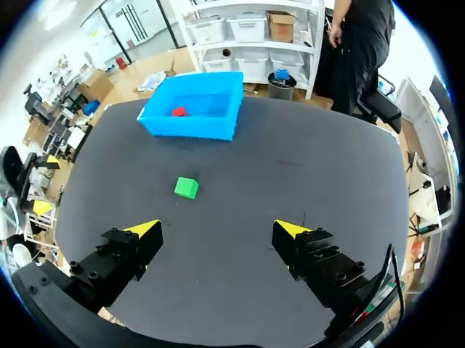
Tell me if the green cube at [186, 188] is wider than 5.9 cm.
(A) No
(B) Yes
(A)
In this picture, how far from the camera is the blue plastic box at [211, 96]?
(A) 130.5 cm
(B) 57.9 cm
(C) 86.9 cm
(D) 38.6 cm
(D)
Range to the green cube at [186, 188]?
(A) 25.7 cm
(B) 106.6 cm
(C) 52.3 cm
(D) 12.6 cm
(A)
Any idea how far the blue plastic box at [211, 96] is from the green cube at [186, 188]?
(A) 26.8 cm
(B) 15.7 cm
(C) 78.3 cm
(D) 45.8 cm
(A)
